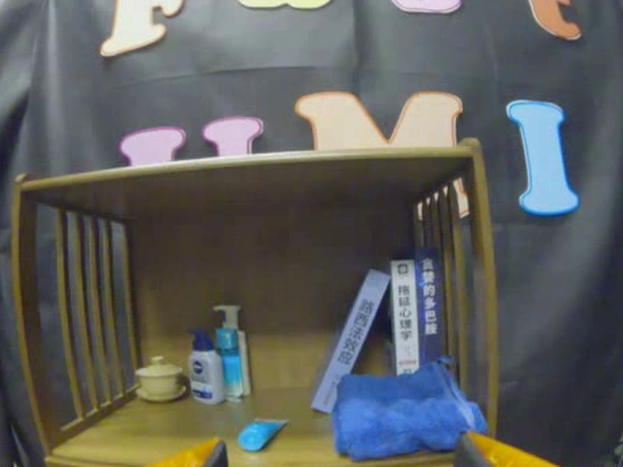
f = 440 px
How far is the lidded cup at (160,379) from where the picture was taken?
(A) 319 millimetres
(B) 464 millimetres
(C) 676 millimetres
C
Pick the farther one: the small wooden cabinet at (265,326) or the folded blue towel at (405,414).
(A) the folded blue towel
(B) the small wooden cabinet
B
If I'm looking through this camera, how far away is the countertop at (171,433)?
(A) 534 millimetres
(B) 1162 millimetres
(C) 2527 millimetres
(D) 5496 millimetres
A
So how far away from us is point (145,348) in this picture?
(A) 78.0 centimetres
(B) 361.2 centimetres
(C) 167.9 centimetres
A
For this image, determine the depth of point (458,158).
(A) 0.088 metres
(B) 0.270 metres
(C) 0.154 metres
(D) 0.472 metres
D
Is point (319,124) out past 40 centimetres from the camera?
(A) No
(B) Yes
B
